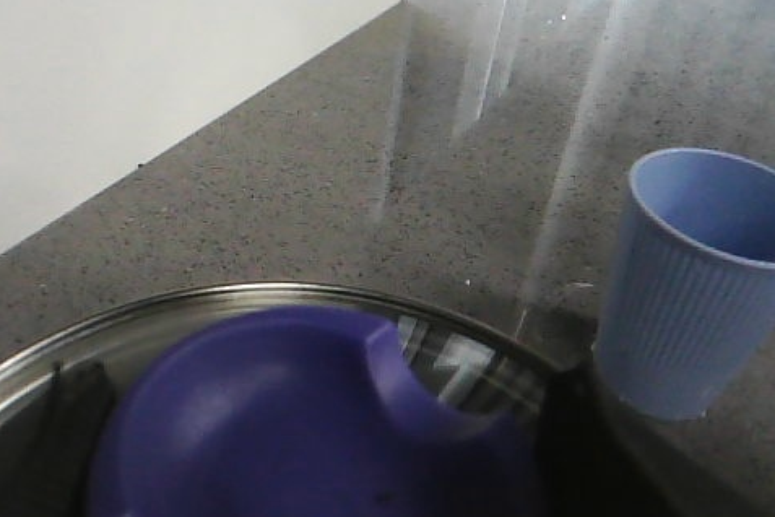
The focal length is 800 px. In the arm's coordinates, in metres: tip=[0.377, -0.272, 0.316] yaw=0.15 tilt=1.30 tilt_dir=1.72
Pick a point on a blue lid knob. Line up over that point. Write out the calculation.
Blue lid knob: at (309, 470)
Where the gripper would land: (329, 440)
Gap right in the image ≈ -0.003 m
Gap up in the image ≈ -0.004 m
Image right, in the arm's axes = (cos(yaw), sin(yaw)) = (cos(0.15), sin(0.15)) = (0.989, 0.149)
Image up, in the arm's axes = (-sin(yaw), cos(yaw)) = (-0.149, 0.989)
Move = gap right × image right + gap up × image up = -0.003 × (0.989, 0.149) + (-0.004) × (-0.149, 0.989) = (-0.002, -0.004) m
Goal = tip + move = (0.377, -0.272) + (-0.002, -0.004) = (0.375, -0.276) m
Distance to move = √((-0.002)² + (-0.004)²) = 0.004 m
Lined up already (within 0.02 m)? 0.004 < 0.02, so yes
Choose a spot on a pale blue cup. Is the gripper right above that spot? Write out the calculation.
Pale blue cup: at (717, 277)
Where the gripper would land: (329, 440)
Gap right in the image ≈ 0.159 m
Gap up in the image ≈ 0.167 m
Image right, in the arm's axes = (cos(yaw), sin(yaw)) = (cos(0.15), sin(0.15)) = (0.989, 0.149)
Image up, in the arm's axes = (-sin(yaw), cos(yaw)) = (-0.149, 0.989)
Move = gap right × image right + gap up × image up = 0.159 × (0.989, 0.149) + 0.167 × (-0.149, 0.989) = (0.132, 0.189) m
Goal = tip + move = (0.377, -0.272) + (0.132, 0.189) = (0.509, -0.083) m
Distance to move = √(0.132² + 0.189²) = 0.231 m
Lined up (within 0.02 m)? 0.231 ≥ 0.02, so no
